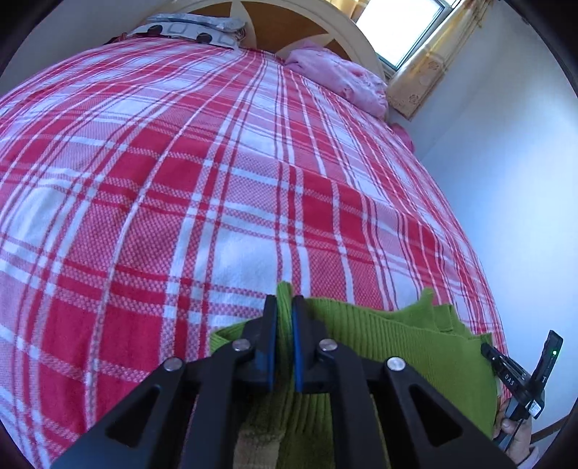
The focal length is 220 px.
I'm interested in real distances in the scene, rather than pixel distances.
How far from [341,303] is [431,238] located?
0.25m

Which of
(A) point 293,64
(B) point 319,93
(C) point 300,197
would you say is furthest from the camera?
(A) point 293,64

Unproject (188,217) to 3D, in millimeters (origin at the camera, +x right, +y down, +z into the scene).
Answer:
(-61, -20, 134)

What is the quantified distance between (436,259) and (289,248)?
254mm

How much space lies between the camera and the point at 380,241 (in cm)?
22.1

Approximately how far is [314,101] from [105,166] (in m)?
0.52

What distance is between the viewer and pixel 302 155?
24.9 centimetres

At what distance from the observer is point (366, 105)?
837 mm

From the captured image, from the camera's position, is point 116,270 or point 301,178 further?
point 301,178

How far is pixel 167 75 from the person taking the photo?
0.26m

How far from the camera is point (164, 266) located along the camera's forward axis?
110mm

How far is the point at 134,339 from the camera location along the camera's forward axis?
0.08 m

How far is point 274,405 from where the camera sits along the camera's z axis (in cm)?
9.3

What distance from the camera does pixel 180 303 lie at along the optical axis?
0.10 metres

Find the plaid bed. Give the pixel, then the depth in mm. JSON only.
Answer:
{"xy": [217, 180], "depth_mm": 162}

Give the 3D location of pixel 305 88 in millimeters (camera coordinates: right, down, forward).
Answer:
(71, -501, 564)

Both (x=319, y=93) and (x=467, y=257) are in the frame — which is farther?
(x=319, y=93)

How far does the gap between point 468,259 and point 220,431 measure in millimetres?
559
